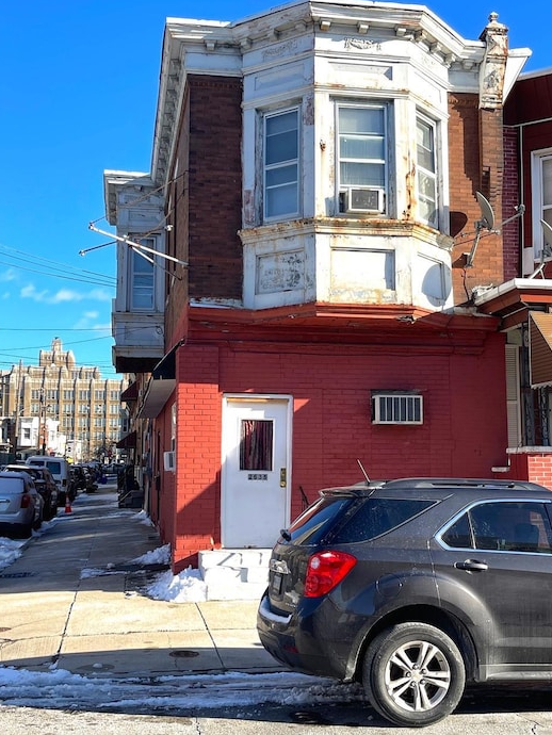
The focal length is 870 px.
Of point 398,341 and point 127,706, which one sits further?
point 398,341

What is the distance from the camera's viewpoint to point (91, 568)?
14359 mm

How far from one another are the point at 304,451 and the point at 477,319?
3.29 meters

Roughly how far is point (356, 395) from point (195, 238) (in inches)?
129

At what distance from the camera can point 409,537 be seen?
20.7 ft

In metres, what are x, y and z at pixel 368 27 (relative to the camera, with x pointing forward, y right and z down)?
(12.32, 1.32, -4.86)

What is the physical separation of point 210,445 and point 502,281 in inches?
203

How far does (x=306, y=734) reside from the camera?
5.92 metres

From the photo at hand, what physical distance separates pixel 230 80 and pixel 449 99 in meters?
3.42

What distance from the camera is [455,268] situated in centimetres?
1307

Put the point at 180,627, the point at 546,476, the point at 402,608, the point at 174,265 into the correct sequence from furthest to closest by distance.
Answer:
1. the point at 174,265
2. the point at 546,476
3. the point at 180,627
4. the point at 402,608

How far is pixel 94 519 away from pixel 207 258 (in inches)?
653

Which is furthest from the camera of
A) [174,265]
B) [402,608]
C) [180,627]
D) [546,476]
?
[174,265]

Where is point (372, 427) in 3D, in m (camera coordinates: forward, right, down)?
(12.76, 1.42, 0.89)

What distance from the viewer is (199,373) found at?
40.2 feet

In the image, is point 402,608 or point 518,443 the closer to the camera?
point 402,608

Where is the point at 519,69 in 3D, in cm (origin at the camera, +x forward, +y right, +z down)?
(1375, 389, -476)

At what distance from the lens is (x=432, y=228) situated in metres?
12.6

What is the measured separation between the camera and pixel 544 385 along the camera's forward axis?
37.0 ft

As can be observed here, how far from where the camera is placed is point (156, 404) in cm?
1828

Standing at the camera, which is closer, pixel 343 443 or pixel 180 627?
pixel 180 627

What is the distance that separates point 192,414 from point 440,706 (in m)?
6.80

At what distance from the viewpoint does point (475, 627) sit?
610cm
